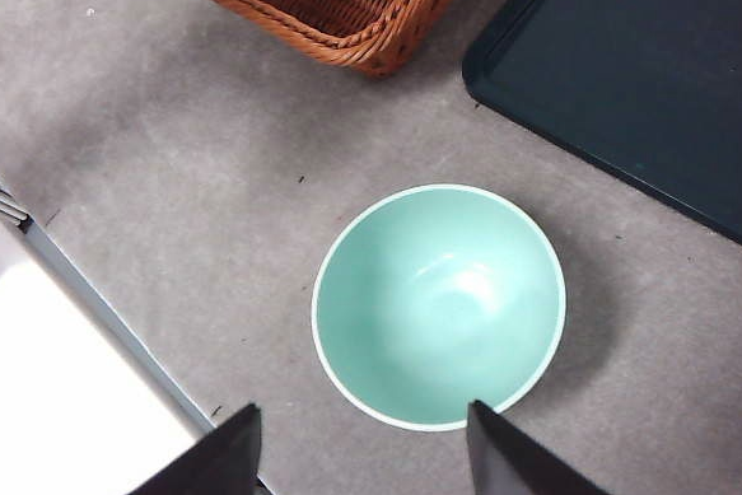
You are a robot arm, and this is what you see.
| the teal bowl at 441,297 L/R | right |
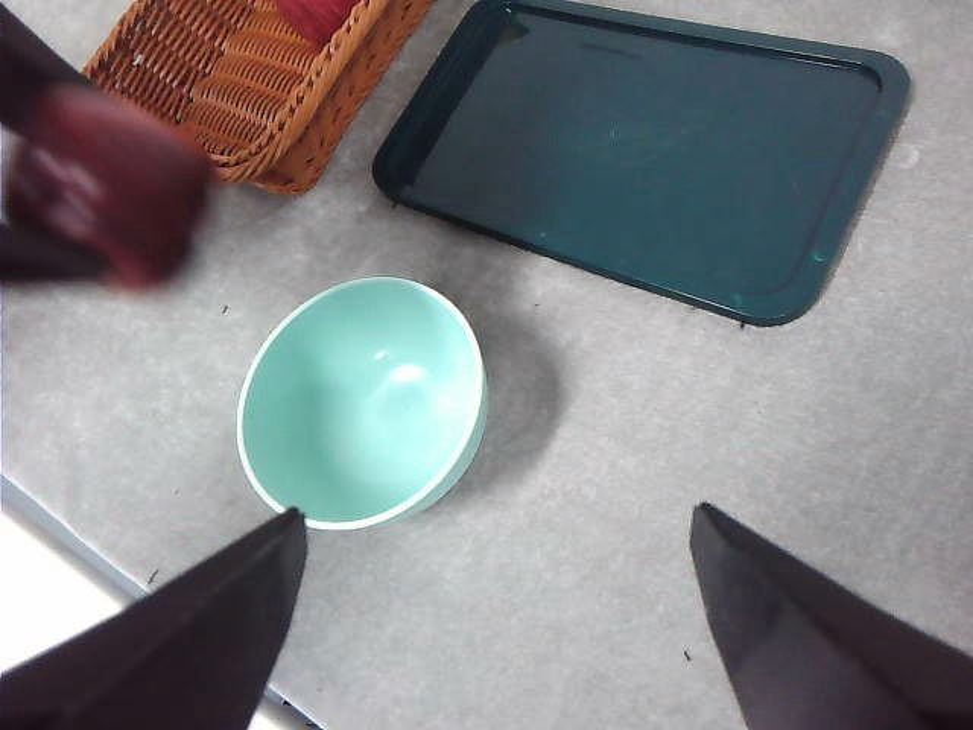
| the dark tray at 687,160 L/R | right |
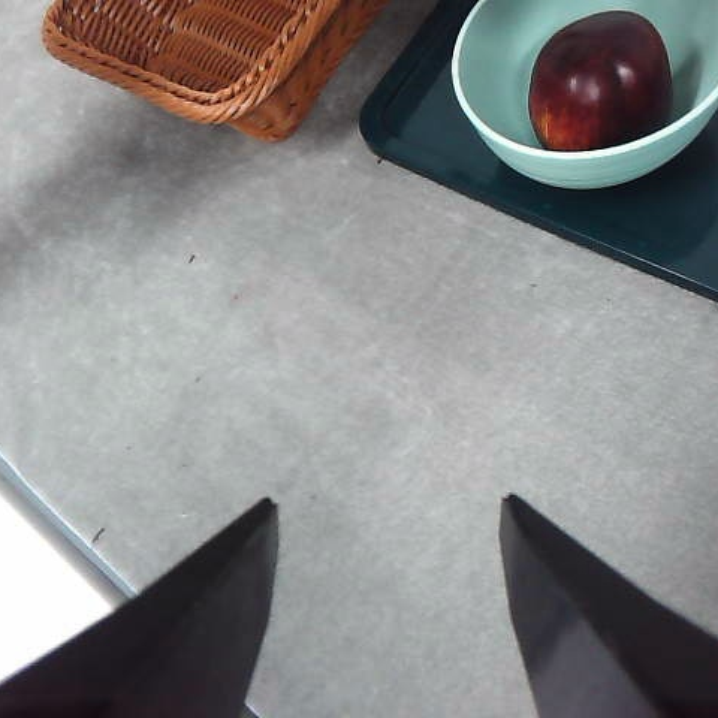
| the green bowl at 504,33 L/R | right |
